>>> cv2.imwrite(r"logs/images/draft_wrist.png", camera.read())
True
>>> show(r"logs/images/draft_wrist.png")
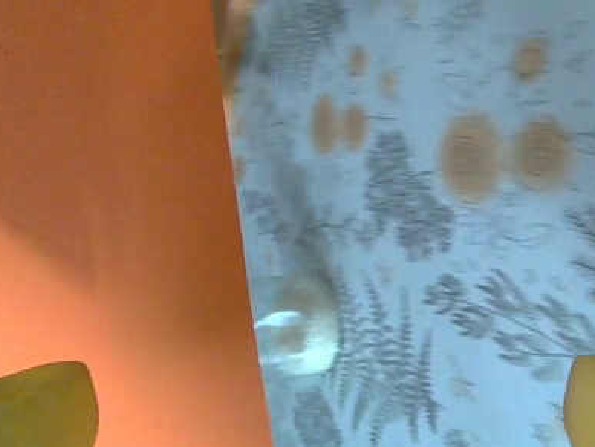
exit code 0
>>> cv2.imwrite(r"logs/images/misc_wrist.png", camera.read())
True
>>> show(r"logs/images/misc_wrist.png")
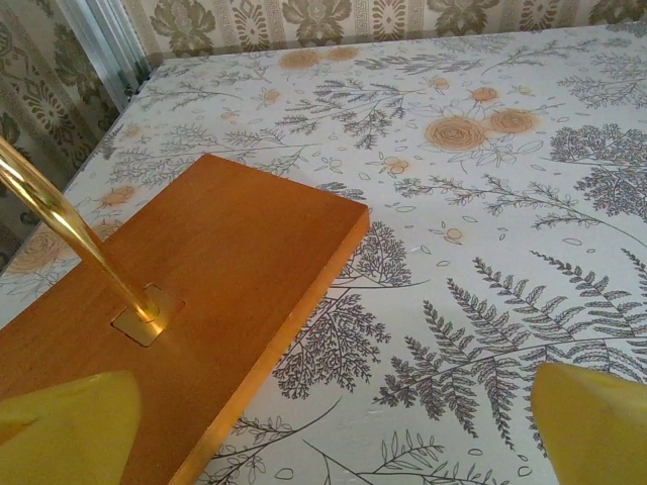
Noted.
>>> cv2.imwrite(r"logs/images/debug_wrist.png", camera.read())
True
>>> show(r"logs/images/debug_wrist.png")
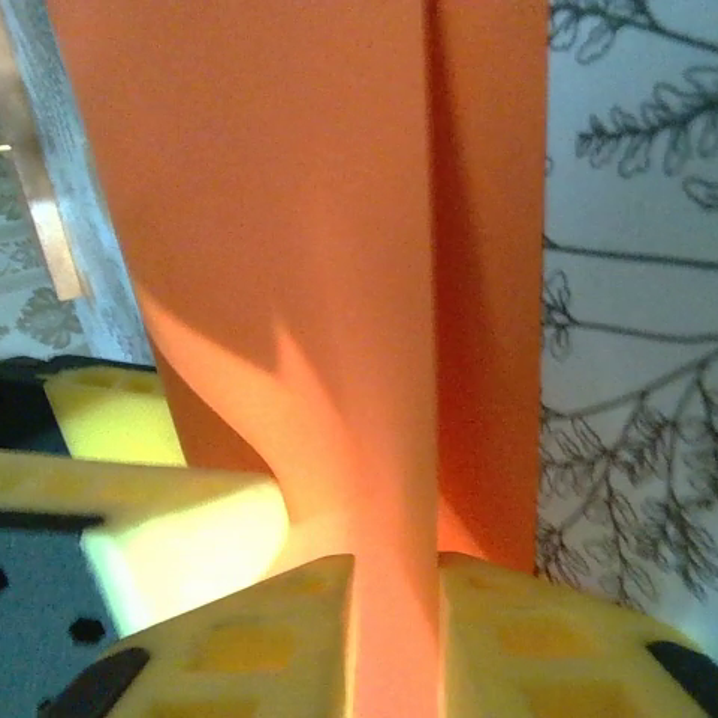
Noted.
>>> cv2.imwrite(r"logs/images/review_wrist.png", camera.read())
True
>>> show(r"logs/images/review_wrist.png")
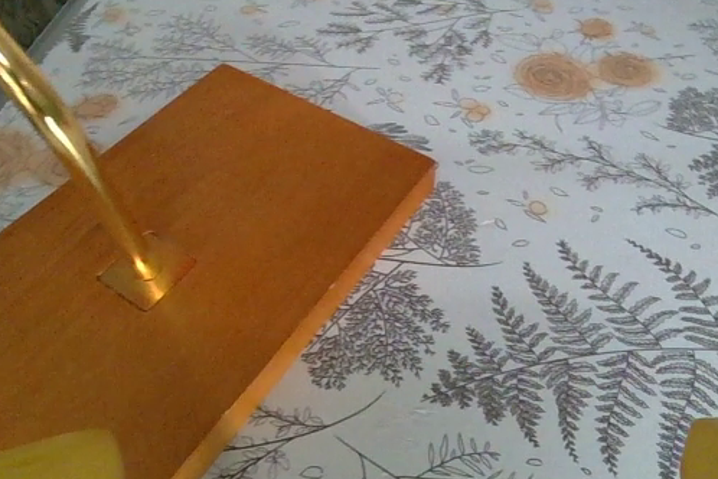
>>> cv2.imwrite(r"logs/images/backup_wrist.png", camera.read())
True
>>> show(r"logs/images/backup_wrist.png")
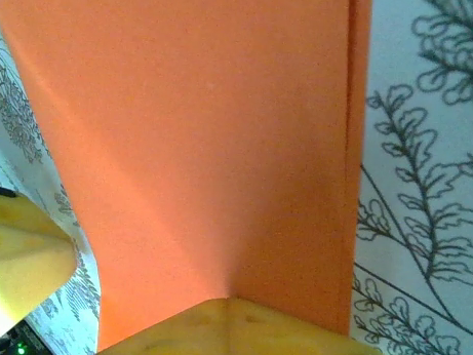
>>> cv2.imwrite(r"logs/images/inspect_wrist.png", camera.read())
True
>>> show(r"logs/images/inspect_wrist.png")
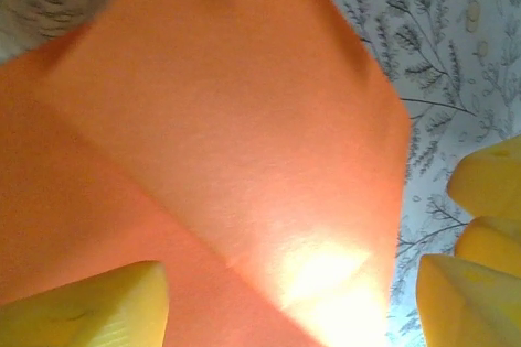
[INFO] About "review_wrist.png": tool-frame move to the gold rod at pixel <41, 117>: 92 mm left, 39 mm up, 73 mm forward.
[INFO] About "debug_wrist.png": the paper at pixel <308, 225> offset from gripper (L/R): 13 mm left.
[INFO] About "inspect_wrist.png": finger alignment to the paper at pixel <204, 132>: 23 mm left, 19 mm up.
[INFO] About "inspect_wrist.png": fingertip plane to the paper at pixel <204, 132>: 33 mm.
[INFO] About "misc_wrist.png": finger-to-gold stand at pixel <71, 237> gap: 110 mm.
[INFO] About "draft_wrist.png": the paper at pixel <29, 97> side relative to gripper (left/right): Left.
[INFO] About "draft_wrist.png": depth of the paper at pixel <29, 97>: 110 mm.
